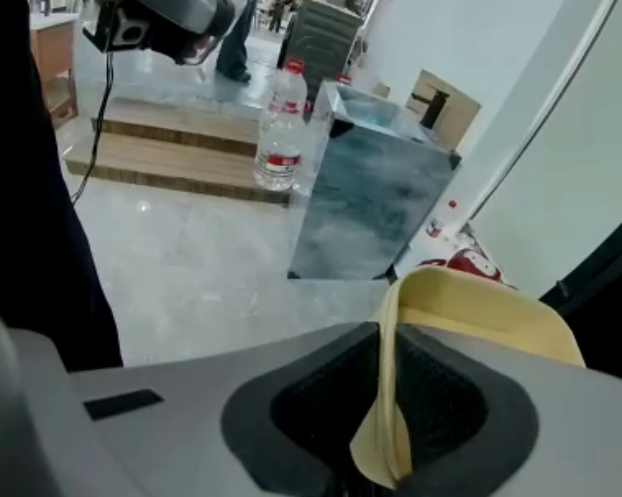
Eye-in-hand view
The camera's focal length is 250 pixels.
Under 1.9 m from the camera, pixel (360, 237)? Write 1 for yes and 0 for no.
Answer: 1
Along the viewing direction, how far away is pixel (174, 113)?
Answer: About 1.54 m
What is the depth value of pixel (230, 105)?
Answer: About 1.65 m
Does the camera see pixel (181, 92) at a greater distance than pixel (194, 233)? Write 1 for yes and 0 for no.
Answer: 1
